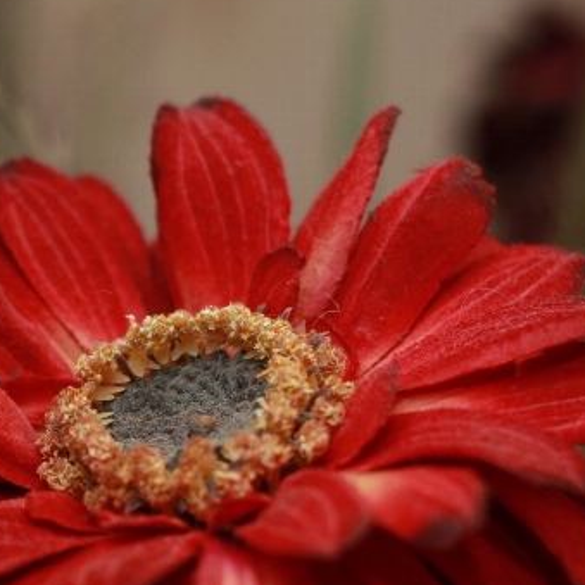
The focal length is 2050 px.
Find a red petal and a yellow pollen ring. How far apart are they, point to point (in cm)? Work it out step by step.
Red petal: pixel (556, 394), depth ≈ 17.6 cm
Yellow pollen ring: pixel (202, 459), depth ≈ 18.4 cm
Difference in the image plane ≈ 3.0 cm
Depth difference = 18.4 - 17.6 = 0.8 cm
Distance = sqrt(difference in the image plane^2 + depth difference^2) = sqrt(3.0^2 + 0.8^2) = 3.1 cm
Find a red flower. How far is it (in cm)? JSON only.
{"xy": [194, 494], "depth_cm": 18.2}
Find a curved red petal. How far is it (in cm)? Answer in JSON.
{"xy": [506, 316], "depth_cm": 18.1}
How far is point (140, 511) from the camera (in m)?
0.188
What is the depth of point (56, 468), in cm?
19.5
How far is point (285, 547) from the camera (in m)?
0.165
